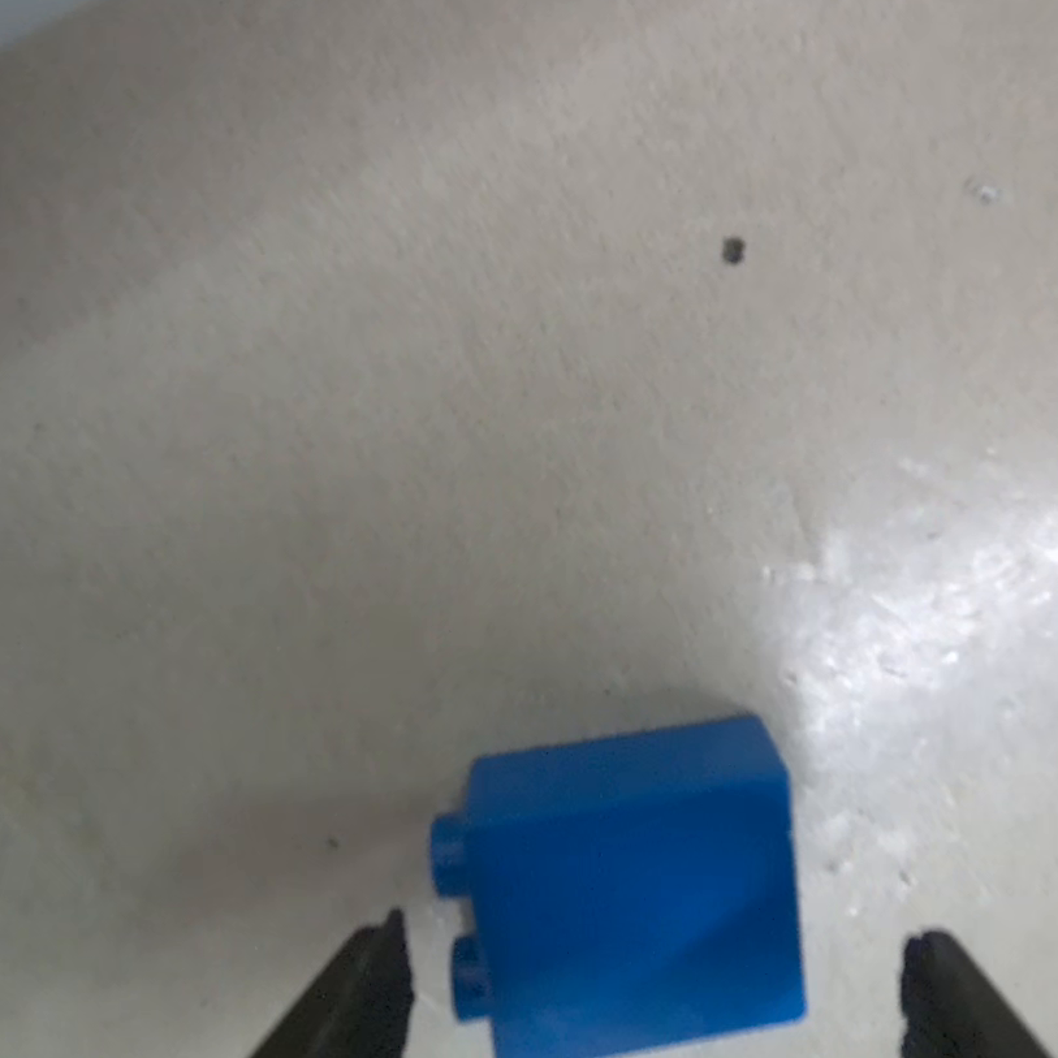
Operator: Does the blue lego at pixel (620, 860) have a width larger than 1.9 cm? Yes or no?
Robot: Yes.
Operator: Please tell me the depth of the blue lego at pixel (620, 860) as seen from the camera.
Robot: 10.1 cm.
